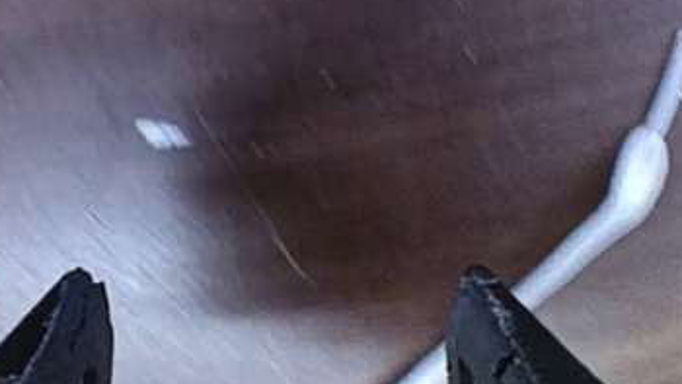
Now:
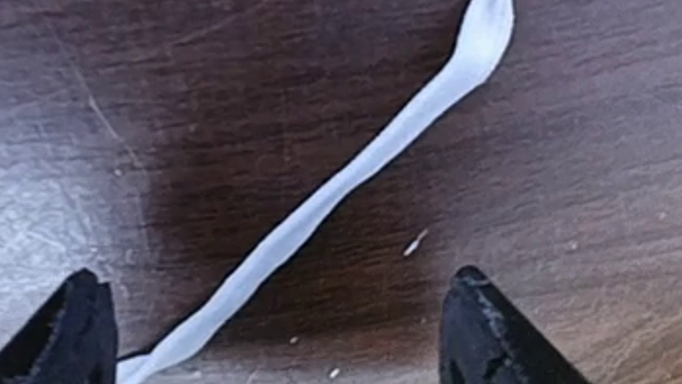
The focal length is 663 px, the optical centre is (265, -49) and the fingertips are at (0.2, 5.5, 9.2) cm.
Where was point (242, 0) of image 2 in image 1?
[424, 157]
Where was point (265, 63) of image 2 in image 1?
[444, 211]
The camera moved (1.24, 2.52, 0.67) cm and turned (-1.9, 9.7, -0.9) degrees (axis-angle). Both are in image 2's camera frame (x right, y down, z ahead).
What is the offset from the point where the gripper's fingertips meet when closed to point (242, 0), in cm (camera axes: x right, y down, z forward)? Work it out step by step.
Match in image 1: (424, 157)
Lens distortion: noticeable, but triangulation still works here
With the camera's turn undone = (424, 157) rotated by (1.9, -9.7, 0.9) degrees = (305, 130)
Parallax in y = 130 - 0 = 130 px
Pixels from centre = 130 - (-49) = 179 px
Depth = (focal length * move down - pixels from centre * move ahead) / parallax = (663 * 2.52 - 179 * 0.67) / 130 = (1670.76 - 119.93) / 130 = 1550.83 / 130 = 11.9 cm
Right of the camera = (x - centre x) * depth / focal length = (242 - 265) * 11.9 / 663 = -0.4 cm
Down from the camera = (y - centre y) * depth / focal length = (0 - (-49)) * 11.9 / 663 = 0.9 cm
Offset = (right, down, depth) - fingertips = (-0.4, 0.9, 11.9) - (0.2, 5.5, 9.2) = (-0.6, -4.6, 2.7) cm
Between the fingers? no
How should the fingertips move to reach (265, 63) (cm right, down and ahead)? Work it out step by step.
Match in image 1: (444, 211)
Lens distortion: too large to triangulate
Estimated depth ~ 11.2 cm
Right of the camera = (x - centre x) * depth / focal length = (265 - 265) * 11.2 / 663 = 0.0 cm
Down from the camera = (y - centre y) * depth / focal length = (63 - (-49)) * 11.2 / 663 = 1.9 cm
Offset = (right, down, depth) - fingertips = (0.0, 1.9, 11.2) - (0.2, 5.5, 9.2) = (-0.2, -3.6, 2.0) cm
Between the fingers? no
